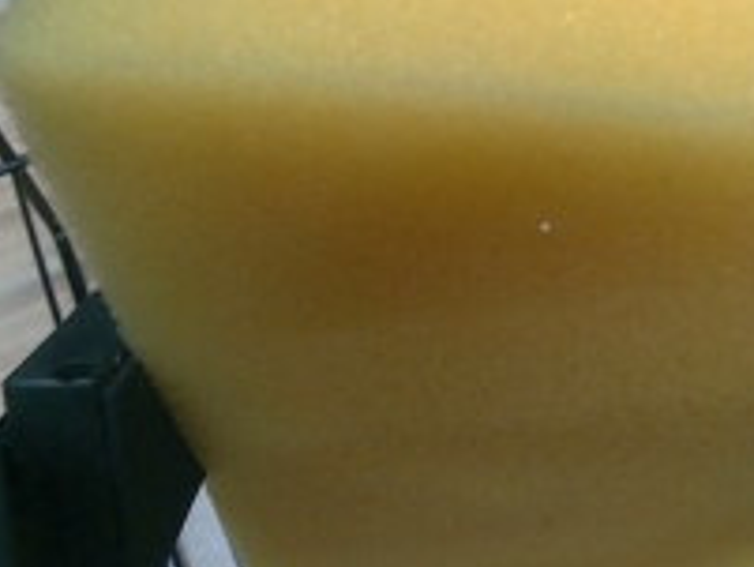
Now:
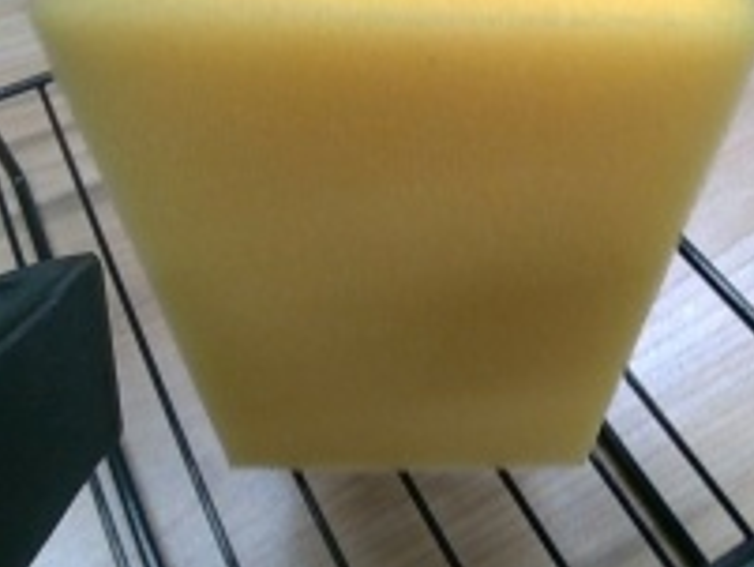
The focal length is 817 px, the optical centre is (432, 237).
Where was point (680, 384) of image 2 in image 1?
out of view
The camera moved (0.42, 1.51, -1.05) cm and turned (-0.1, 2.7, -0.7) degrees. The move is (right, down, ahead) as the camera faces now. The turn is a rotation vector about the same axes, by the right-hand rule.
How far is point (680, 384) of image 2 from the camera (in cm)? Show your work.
In image 1: out of view, so can't triangulate
Estimated depth ≈ 20.9 cm
